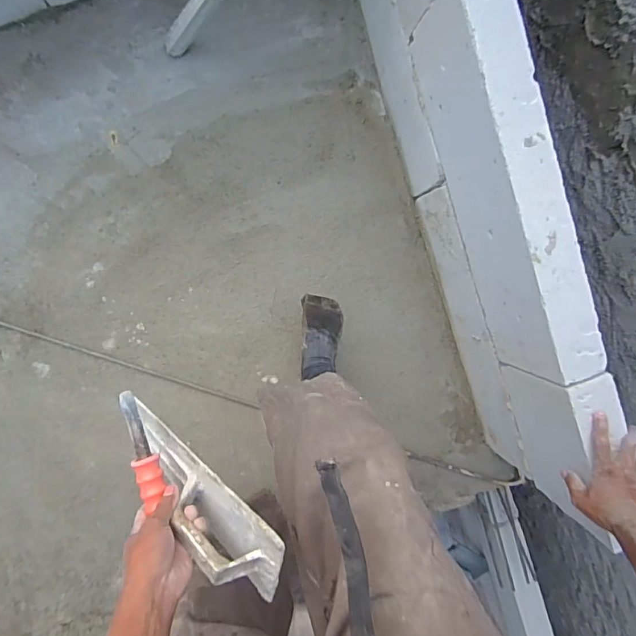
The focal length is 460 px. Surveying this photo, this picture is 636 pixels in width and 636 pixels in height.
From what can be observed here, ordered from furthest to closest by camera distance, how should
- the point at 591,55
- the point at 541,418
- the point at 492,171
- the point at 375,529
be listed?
the point at 591,55, the point at 541,418, the point at 492,171, the point at 375,529

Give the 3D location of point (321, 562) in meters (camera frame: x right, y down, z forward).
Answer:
(0.004, 0.317, 0.606)

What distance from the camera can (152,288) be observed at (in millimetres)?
1010

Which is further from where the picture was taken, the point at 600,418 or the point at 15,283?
the point at 15,283

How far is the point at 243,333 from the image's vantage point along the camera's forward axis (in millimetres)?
1038

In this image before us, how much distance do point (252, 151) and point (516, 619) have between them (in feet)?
4.85

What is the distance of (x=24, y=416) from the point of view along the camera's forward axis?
1.01m

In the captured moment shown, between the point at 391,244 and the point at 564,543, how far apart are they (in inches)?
77.44

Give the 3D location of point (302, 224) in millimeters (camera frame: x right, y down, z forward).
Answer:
(-36, -210, 1019)

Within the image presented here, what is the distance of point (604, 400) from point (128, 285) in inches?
36.30

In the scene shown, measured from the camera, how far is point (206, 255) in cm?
101.3

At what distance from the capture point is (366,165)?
3.348ft

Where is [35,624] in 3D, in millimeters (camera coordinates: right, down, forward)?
(-639, 691, 1044)

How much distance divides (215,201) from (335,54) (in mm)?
418

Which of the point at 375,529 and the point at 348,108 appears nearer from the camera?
the point at 375,529

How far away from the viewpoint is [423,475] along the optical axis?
3.642 feet

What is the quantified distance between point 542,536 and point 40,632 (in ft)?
7.46

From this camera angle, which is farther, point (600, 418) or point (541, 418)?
point (541, 418)

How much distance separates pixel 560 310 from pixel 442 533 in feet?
4.25

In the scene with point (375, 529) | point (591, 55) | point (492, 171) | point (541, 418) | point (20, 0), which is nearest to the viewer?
point (375, 529)

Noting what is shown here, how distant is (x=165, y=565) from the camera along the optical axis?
485mm

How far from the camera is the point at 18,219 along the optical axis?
37.94 inches

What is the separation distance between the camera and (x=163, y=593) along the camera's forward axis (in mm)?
469
